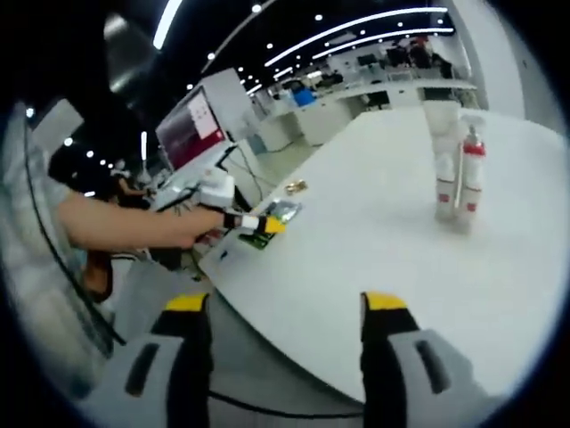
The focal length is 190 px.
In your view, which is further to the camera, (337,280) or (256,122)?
(256,122)

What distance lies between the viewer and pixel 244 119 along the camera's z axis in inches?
152.37

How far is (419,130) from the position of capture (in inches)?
19.40

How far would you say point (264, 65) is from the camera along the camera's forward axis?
13.807 ft

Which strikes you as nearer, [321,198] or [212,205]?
[212,205]

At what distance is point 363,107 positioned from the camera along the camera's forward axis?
2668 mm

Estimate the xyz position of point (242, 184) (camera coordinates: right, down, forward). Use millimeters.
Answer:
(-469, -310, 1999)

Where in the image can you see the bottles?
(456,183)

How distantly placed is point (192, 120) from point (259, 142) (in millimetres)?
3741

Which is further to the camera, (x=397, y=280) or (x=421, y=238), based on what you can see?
(x=421, y=238)

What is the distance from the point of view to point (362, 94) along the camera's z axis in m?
1.96

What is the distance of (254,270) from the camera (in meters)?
0.34

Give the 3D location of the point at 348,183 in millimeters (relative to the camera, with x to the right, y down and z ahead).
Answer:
(156, -72, 438)

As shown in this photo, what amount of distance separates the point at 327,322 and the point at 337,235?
158 mm

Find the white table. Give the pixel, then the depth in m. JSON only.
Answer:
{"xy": [374, 259], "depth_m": 0.251}

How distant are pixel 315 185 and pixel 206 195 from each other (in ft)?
0.97

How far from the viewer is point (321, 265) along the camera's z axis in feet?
0.95

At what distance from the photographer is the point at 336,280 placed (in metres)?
0.26

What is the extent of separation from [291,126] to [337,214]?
3676 mm
